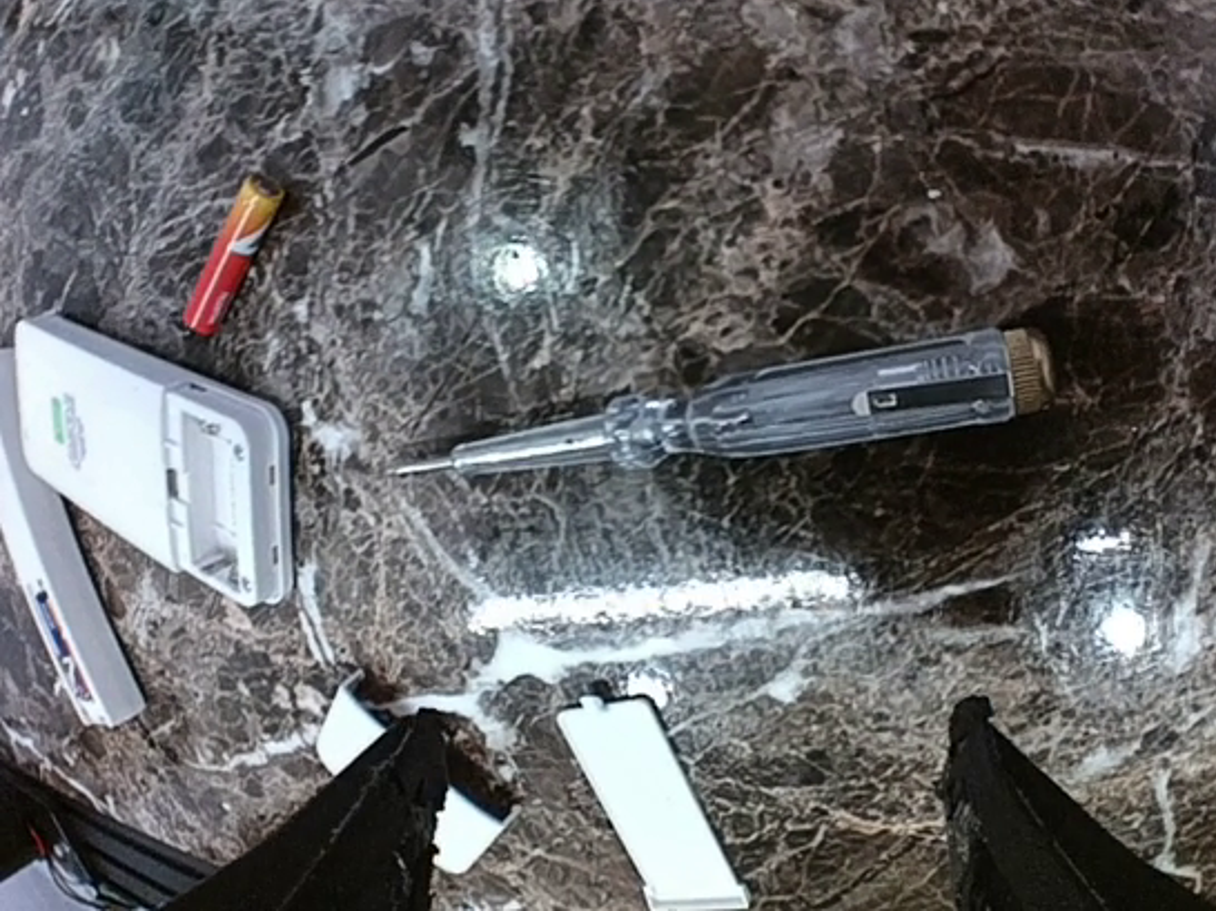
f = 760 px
To approach the red battery at pixel 259,197, should a gripper at the image's centre head left or right in the picture?
left
If the red battery at pixel 259,197 were knocked straight sideways toward the closer of the photo's left and right edges, which edge would it head for, right or left?
left
